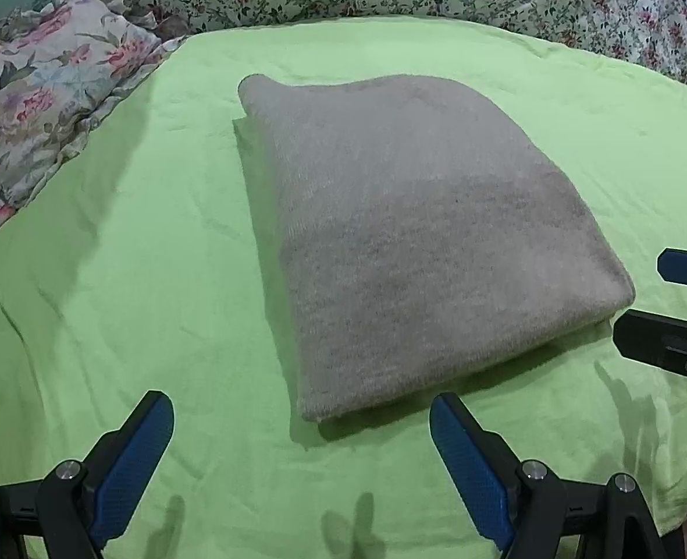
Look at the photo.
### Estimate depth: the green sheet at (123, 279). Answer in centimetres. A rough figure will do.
25 cm

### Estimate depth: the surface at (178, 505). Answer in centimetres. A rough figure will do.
16 cm

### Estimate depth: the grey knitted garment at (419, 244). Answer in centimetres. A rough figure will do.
19 cm

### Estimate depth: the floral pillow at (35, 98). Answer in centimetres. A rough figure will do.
29 cm

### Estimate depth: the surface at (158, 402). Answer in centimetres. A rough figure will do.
10 cm

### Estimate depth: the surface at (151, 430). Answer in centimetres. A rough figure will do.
9 cm

